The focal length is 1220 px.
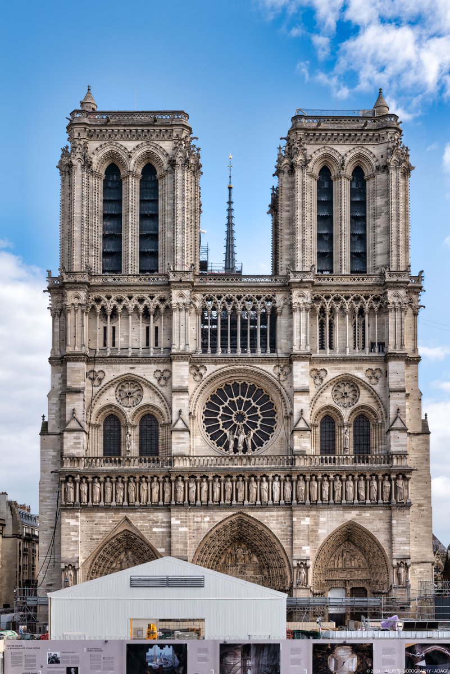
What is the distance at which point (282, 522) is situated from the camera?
5747 cm

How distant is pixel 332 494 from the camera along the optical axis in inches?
2276

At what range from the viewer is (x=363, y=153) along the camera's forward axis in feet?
204

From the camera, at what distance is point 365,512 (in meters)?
57.7

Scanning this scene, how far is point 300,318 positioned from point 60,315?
39.0ft

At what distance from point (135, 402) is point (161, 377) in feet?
5.90

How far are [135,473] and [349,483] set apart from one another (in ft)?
33.4

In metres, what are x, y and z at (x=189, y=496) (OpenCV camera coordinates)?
(-1.67, 7.53, 57.34)

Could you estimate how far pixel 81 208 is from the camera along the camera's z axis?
6056 centimetres

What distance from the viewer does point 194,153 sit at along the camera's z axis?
204 feet

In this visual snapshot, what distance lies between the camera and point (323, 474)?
57.8 m

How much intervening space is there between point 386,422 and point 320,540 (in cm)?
665

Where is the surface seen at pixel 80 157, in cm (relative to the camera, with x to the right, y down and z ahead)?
(-725, -898, 6088)

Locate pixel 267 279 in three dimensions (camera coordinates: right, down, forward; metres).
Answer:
(2.13, -2.84, 60.69)

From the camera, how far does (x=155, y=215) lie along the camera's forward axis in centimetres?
6200

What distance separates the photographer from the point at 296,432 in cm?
5828

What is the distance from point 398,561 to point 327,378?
31.0ft

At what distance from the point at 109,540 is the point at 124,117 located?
21255mm
